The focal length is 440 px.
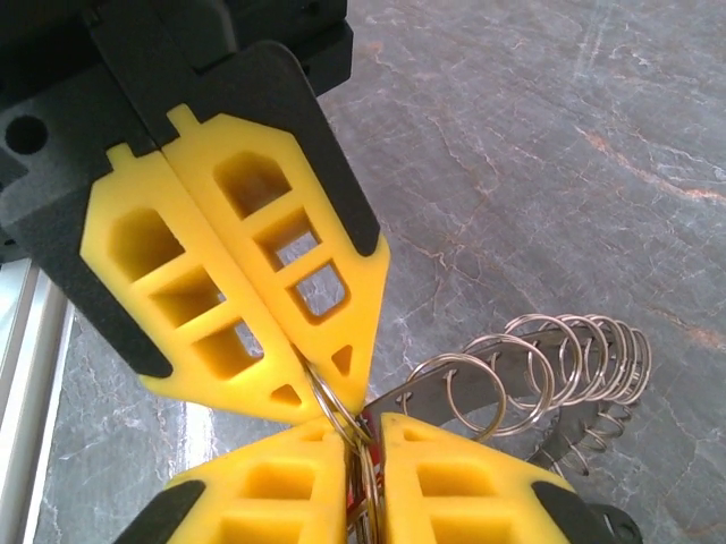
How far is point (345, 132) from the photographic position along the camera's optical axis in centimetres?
37.3

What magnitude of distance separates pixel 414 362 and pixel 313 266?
0.175 m

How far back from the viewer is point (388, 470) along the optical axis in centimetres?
6.8

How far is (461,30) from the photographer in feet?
1.488

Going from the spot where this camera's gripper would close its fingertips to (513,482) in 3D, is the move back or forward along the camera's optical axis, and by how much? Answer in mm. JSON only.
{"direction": "back", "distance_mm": 29}

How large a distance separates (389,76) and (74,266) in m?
0.393

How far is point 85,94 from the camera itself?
2.73 inches

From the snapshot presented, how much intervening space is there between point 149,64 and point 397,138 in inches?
12.05

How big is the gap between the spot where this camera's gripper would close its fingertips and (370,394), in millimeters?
149

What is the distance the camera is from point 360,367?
9.1cm

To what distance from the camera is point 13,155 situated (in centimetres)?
6.9

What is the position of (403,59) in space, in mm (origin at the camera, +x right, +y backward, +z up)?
(35, -431, 204)

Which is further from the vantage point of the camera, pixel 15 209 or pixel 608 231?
pixel 608 231

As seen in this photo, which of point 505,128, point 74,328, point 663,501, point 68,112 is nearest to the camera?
point 68,112

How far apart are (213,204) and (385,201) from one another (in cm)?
25.1

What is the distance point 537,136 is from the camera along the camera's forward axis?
1.137 ft

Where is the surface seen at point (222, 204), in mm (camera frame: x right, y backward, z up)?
(-25, -76, 11)

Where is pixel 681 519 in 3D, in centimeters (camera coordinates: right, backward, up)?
(13.7, -19.2, -11.0)

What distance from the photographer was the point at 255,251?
80 mm

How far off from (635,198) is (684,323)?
0.315ft

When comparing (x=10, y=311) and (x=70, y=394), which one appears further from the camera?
(x=10, y=311)

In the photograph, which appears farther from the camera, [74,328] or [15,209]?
[74,328]

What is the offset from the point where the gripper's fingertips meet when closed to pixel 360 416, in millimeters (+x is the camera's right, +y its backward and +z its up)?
(-2, -1, 4)

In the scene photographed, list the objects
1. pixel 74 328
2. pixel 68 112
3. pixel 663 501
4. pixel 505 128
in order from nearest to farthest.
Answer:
pixel 68 112
pixel 663 501
pixel 74 328
pixel 505 128

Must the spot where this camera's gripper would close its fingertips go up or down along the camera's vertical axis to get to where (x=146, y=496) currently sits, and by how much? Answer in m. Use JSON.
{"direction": "down", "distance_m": 0.078}

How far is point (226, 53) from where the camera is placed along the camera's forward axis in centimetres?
7.1
